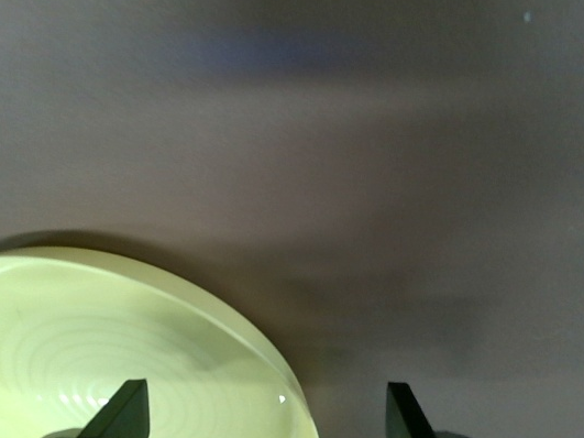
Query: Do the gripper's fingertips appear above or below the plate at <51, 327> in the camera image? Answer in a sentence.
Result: In the camera image, the gripper's fingertips are below the plate at <51, 327>.
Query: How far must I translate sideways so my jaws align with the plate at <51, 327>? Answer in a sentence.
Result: To line the gripper up with the plate at <51, 327>, it needs to move 89 millimetres to the left.
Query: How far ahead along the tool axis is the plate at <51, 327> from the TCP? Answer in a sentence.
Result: In the gripper's forward direction, the gap from the tips to the plate at <51, 327> measures 10 millimetres.
